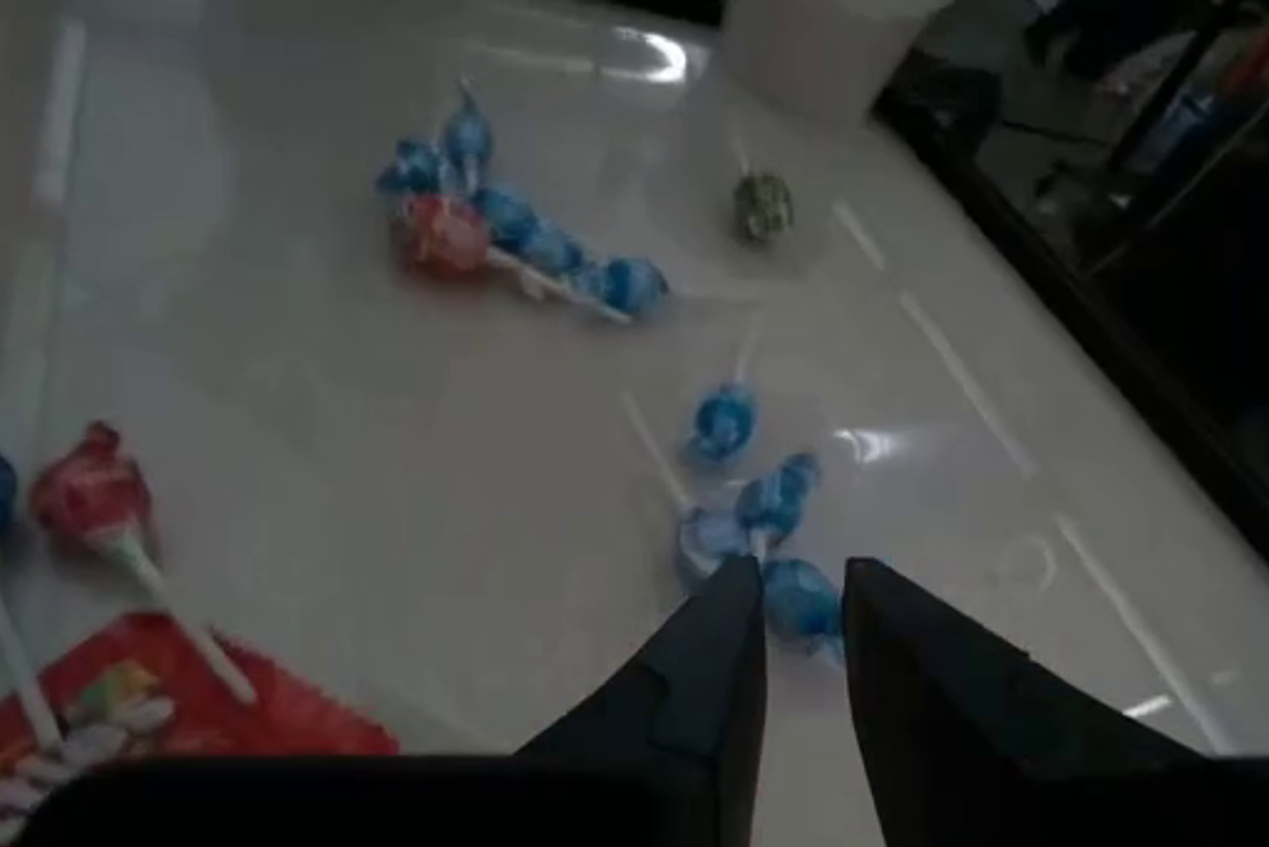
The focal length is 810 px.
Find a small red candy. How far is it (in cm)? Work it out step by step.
Location: (88, 493)
Edge pixels: (62, 459), (126, 528)
Size in the image = √((126 - 62)² + (528 - 459)²) = 94 px
Real size ≈ 2.0 cm
Distance = focal length × real size / size in the image = 810 × 2.0 / 94 = 17.2 cm
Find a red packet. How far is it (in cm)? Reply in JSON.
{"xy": [142, 699], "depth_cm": 16.1}
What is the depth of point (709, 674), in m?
0.071
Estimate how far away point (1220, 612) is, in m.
0.323
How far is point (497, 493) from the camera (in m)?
0.234
